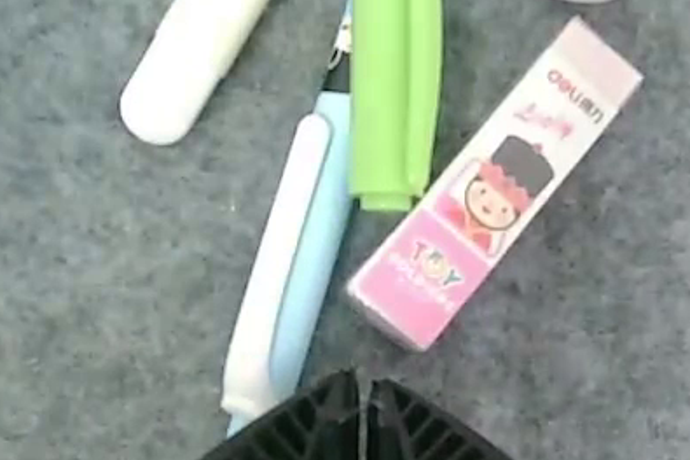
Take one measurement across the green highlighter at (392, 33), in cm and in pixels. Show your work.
True size ≈ 1.4 cm
Edges: (351, 33), (442, 33)
Apparent size = 442 − 351 = 91 px
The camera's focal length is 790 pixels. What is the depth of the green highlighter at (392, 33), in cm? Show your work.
Distance from the camera = focal length × true size / apparent size = 790 × 1.4 / 91 = 12.2 cm
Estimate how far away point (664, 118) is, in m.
0.15
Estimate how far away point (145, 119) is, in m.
0.12
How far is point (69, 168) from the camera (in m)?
0.12
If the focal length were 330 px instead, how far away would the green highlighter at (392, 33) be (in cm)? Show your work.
Distance from the camera = focal length × true size / apparent size = 330 × 1.4 / 91 = 5.1 cm
